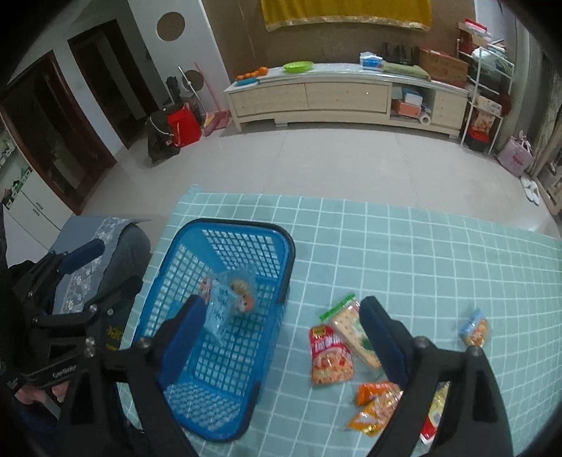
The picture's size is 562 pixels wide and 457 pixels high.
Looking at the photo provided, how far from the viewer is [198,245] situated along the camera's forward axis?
0.289 m

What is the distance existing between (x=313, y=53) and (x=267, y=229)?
1469 millimetres

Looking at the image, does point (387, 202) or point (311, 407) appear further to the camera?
point (387, 202)

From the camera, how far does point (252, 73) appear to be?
105.2 centimetres

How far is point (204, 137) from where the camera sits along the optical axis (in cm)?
146.7

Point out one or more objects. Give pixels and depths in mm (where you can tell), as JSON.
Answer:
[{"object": "blue plastic basket", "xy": [284, 256], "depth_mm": 223}, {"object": "cracker pack", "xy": [353, 333], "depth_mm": 252}, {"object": "small blue bag", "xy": [475, 328]}, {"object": "tablecloth", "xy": [421, 253], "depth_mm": 303}, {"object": "red packet", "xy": [330, 355], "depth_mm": 248}]

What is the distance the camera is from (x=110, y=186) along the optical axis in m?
1.520

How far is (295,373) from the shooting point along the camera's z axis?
0.250 m

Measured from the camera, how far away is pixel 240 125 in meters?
1.374

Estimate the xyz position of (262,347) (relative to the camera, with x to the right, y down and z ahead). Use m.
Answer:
(-0.018, 0.103, 0.183)

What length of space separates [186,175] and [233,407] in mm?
1319

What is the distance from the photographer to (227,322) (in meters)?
0.260

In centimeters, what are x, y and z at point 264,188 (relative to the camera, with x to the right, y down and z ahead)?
(-8.4, -23.8, 101.9)

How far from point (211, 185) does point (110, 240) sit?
2.308 ft

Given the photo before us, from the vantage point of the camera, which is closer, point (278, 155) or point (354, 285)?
point (354, 285)

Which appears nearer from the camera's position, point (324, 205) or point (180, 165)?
point (324, 205)

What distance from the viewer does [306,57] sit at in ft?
3.521

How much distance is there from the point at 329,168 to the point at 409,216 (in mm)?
733
